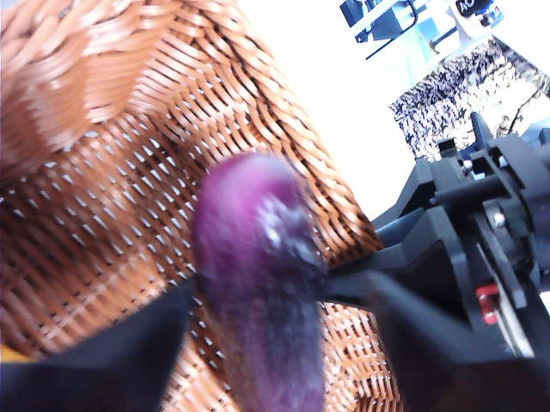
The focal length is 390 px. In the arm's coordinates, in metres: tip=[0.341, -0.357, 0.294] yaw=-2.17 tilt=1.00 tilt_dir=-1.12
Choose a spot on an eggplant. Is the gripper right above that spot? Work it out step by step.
Eggplant: at (259, 318)
Where the gripper would land: (281, 285)
Offset right in the picture ~ -0.007 m
Offset up in the picture ~ -0.012 m
Picture right, in the arm's axes = (cos(yaw), sin(yaw)) = (cos(-2.17), sin(-2.17)) = (-0.564, -0.826)
Picture up, in the arm's axes = (-sin(yaw), cos(yaw)) = (0.826, -0.564)
Move = offset right * picture right + offset up * picture up = -0.007 * (-0.564, -0.826) + (-0.012) * (0.826, -0.564) = (-0.006, 0.013) m
New position = tip + move = (0.341, -0.357) + (-0.006, 0.013) = (0.335, -0.344) m
Length of the move = sqrt((-0.006)**2 + 0.013**2) = 0.014 m
Lined up (within 0.02 m)? 0.014 < 0.02, so yes
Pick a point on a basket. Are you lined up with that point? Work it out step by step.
Basket: at (113, 207)
Where the gripper would land: (281, 285)
Offset right in the picture ~ -0.035 m
Offset up in the picture ~ 0.062 m
Picture right, in the arm's axes = (cos(yaw), sin(yaw)) = (cos(-2.17), sin(-2.17)) = (-0.564, -0.826)
Picture up, in the arm's axes = (-sin(yaw), cos(yaw)) = (0.826, -0.564)
Move = offset right * picture right + offset up * picture up = -0.035 * (-0.564, -0.826) + 0.062 * (0.826, -0.564) = (0.071, -0.006) m
New position = tip + move = (0.341, -0.357) + (0.071, -0.006) = (0.412, -0.363) m
Length of the move = sqrt(0.071**2 + (-0.006)**2) = 0.071 m
Lined up (within 0.02 m)? 0.071 >= 0.02, so no
